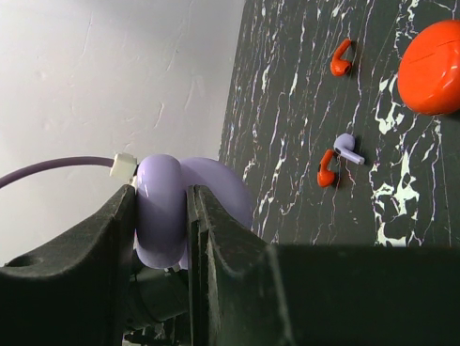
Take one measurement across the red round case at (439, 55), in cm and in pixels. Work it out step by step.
True span: about 4.7 cm
Opposite edges: (439, 22), (439, 114)
Apparent span = 114 - 22 = 92 px
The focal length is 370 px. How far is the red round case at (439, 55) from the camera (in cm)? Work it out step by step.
Depth = focal length * true span / apparent span = 370 * 4.7 / 92 = 18.9 cm
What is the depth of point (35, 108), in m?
0.816
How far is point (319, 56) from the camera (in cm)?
37.2
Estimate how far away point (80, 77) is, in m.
0.813
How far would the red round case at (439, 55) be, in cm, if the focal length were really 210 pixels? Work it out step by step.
Depth = focal length * true span / apparent span = 210 * 4.7 / 92 = 10.7 cm
